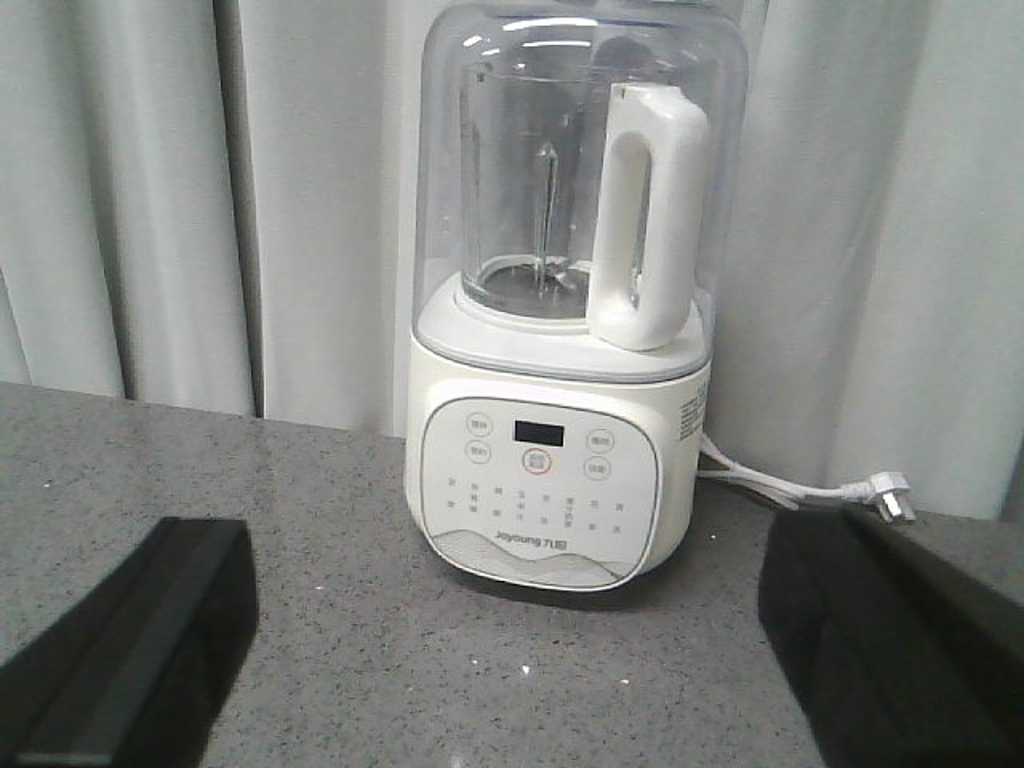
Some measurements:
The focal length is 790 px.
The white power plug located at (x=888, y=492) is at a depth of 62 centimeters.
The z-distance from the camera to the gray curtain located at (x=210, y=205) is 66 centimeters.
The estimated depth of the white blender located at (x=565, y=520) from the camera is 49 centimeters.
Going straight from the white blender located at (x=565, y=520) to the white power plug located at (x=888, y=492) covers 29 centimeters.
